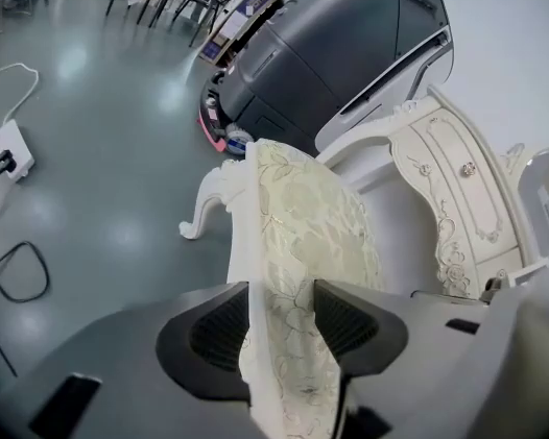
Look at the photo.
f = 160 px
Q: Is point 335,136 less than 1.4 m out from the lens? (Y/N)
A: Y.
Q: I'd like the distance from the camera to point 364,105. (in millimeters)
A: Around 469 mm.
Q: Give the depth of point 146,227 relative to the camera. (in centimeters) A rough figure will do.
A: Around 38 cm.
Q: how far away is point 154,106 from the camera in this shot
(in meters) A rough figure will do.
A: Around 0.50 m.
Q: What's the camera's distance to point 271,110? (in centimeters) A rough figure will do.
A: Around 49 cm.
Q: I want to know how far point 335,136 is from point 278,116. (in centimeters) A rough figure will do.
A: Around 27 cm.
